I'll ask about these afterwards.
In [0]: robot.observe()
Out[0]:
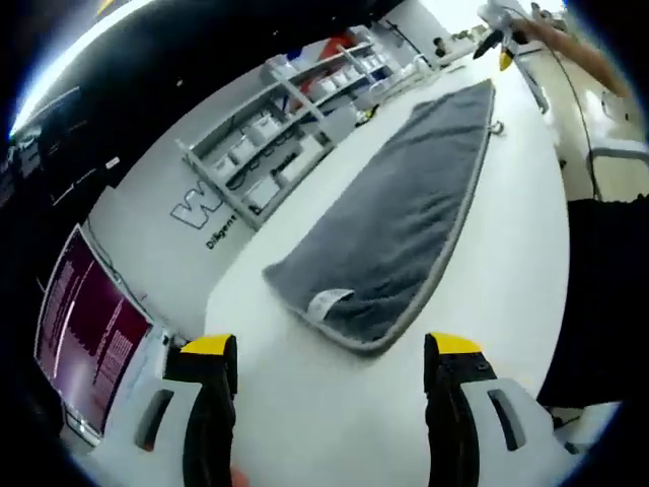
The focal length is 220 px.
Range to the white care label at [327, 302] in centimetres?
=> 21.6
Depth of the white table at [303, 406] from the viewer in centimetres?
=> 16.0
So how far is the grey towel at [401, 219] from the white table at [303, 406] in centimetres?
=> 23.6
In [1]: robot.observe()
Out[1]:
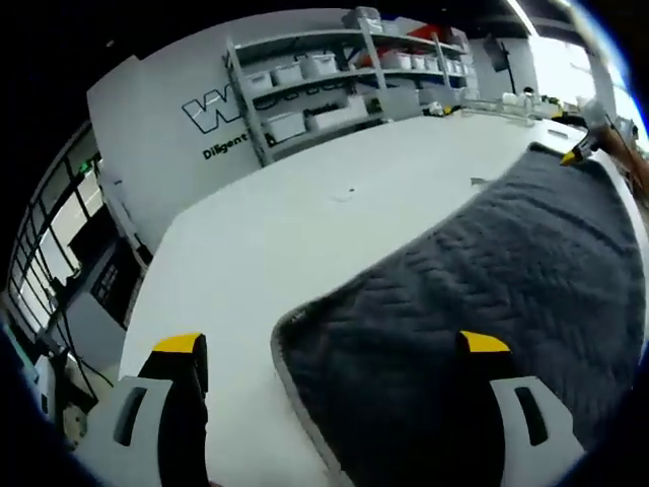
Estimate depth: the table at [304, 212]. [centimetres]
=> 35.5
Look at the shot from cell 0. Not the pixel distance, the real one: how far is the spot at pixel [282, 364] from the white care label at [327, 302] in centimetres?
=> 10.2
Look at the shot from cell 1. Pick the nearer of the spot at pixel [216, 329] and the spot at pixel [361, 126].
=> spot at pixel [216, 329]
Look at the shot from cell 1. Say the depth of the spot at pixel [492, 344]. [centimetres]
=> 7.8
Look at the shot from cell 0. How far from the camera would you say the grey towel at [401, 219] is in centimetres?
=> 25.7
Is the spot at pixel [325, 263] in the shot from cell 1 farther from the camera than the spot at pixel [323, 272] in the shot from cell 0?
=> No
